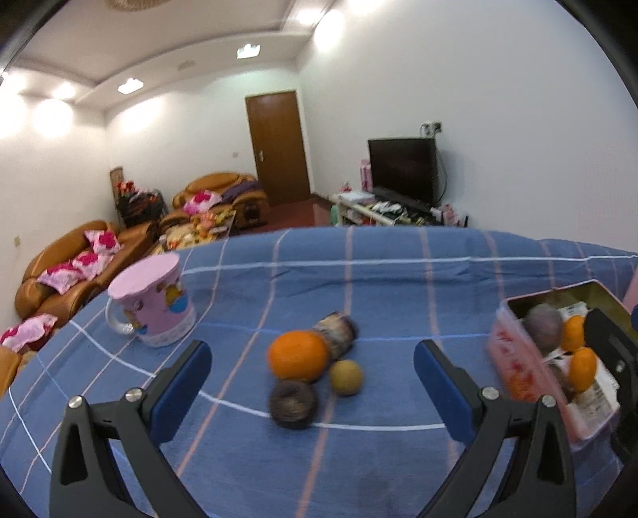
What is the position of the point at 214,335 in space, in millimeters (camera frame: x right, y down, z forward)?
(-108, 70, 250)

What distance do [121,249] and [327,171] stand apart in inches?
117.79

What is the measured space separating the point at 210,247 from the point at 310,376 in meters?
0.266

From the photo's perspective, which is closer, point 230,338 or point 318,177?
point 230,338

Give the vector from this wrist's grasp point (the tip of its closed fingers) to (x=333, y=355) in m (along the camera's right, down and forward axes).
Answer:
(0.018, 0.033, 0.061)

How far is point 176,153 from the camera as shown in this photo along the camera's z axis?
10.774 feet

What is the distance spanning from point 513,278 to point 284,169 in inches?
168.15

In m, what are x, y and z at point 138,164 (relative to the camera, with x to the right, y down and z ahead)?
(-2.975, -1.854, 3.116)

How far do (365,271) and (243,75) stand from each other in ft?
14.944

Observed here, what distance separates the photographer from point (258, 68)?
3.070 metres

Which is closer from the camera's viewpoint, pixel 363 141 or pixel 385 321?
pixel 385 321

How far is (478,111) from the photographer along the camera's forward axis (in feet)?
2.856

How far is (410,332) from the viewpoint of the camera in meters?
0.216

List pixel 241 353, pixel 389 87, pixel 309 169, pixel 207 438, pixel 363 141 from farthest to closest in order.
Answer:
pixel 309 169 > pixel 363 141 > pixel 389 87 > pixel 241 353 > pixel 207 438

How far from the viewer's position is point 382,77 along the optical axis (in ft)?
4.923

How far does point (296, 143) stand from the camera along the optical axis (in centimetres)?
387.3

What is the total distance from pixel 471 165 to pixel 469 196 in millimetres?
188

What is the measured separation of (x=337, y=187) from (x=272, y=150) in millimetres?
1504

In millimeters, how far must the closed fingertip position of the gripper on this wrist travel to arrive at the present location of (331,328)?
72

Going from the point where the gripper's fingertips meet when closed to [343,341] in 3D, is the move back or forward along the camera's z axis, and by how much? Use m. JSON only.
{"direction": "forward", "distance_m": 0.067}

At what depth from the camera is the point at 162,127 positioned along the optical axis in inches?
118.69

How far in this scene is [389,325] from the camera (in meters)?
0.228

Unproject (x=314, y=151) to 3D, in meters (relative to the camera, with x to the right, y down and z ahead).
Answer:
(0.043, -2.021, 3.734)

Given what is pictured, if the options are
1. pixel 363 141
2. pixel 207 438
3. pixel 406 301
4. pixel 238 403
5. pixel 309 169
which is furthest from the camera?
pixel 309 169

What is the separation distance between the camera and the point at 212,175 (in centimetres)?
343.5

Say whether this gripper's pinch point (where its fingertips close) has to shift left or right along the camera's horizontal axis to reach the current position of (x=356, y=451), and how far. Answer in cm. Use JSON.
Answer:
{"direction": "right", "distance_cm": 3.0}

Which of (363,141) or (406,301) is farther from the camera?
(363,141)
